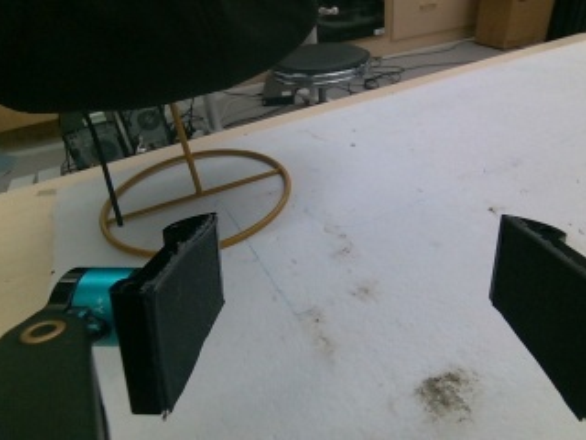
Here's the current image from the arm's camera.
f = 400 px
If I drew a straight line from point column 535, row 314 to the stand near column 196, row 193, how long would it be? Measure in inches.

12.1

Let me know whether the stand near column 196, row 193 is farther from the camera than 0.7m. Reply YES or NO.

NO

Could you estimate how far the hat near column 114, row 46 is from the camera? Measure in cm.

17.2

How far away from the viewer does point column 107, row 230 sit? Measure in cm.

32.2

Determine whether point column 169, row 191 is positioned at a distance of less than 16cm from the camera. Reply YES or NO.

NO

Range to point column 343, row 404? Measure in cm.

18.8

